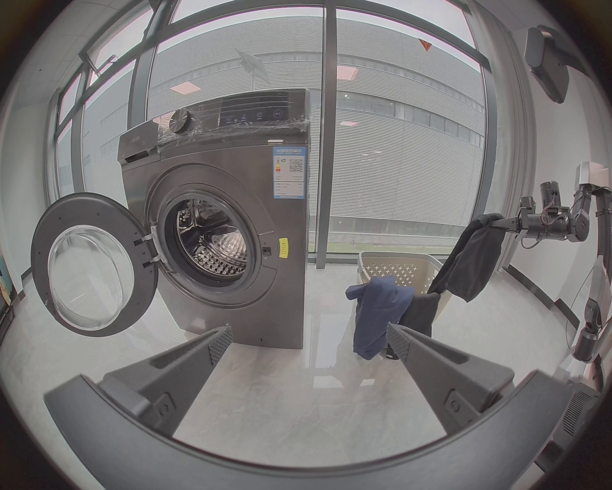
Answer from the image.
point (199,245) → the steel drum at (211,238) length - 6.8 centimeters
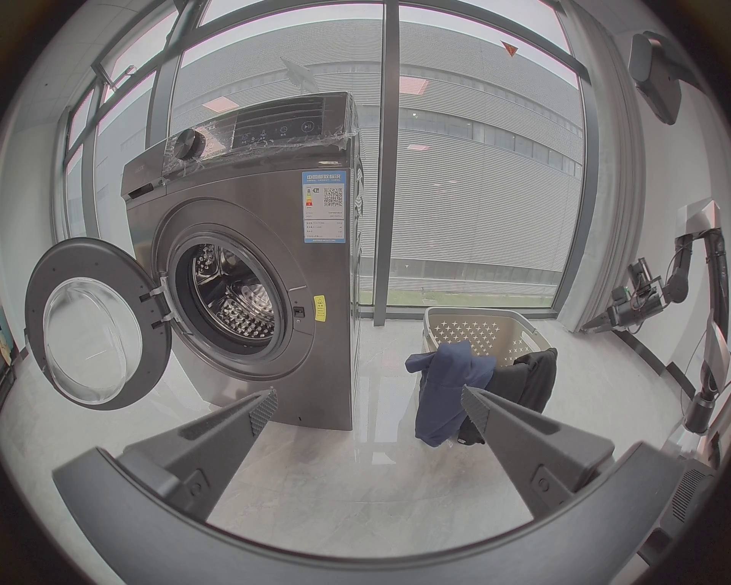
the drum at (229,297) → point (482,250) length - 136.3 centimeters
